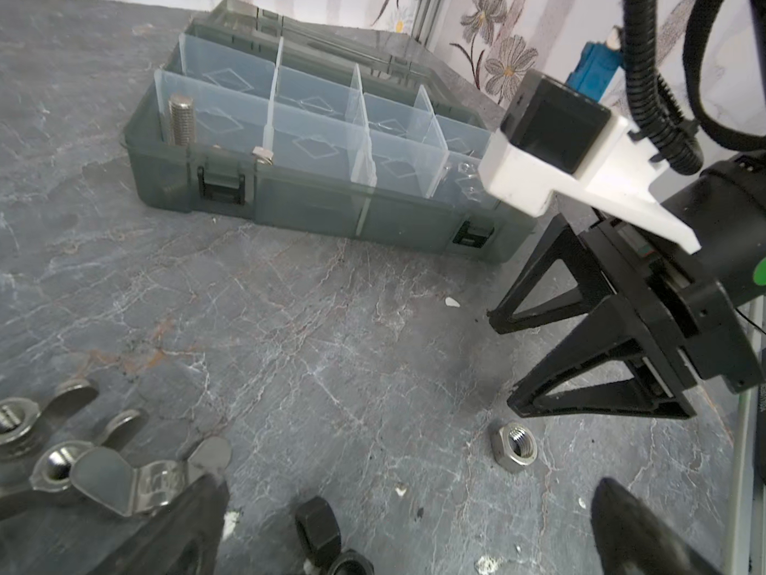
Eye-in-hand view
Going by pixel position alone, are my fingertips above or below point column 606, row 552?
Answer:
Above
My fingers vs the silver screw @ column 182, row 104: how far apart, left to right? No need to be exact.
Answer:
Left by 14 cm
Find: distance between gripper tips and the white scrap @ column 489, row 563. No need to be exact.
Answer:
About 12 cm
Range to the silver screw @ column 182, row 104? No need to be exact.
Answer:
About 24 cm
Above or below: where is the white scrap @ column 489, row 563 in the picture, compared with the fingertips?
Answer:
Below
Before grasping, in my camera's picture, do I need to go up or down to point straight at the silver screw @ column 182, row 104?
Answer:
Up
